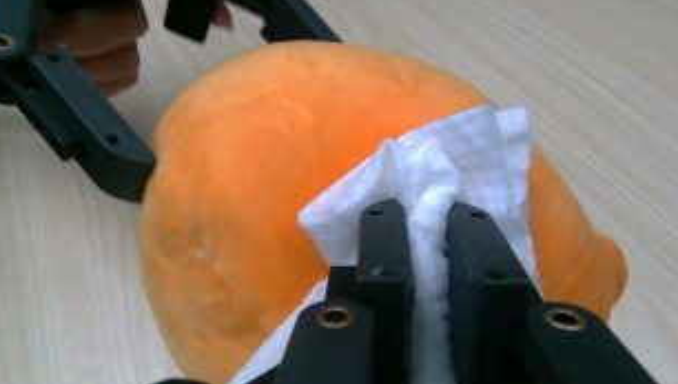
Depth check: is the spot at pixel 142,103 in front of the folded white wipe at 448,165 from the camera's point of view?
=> No
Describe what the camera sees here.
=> A rounded orange plush object lies on a pale wood-grain surface. Black gripper jaws in the foreground pinch a white cloth or tissue against it. At the upper left, part of a hand and more black gripper parts are visible, with one of them touching the plush.
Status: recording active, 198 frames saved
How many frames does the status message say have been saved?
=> 198 frames
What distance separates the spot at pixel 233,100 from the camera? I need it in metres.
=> 0.123
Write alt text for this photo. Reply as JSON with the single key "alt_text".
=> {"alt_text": "Black gripper holding a white cloth against an orange plush on a light wood-grain surface"}
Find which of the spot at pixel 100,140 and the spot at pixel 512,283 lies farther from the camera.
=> spot at pixel 100,140
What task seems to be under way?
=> It looks like the plush is being wiped with a cloth held in a gripper.
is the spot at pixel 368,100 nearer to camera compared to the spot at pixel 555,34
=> Yes
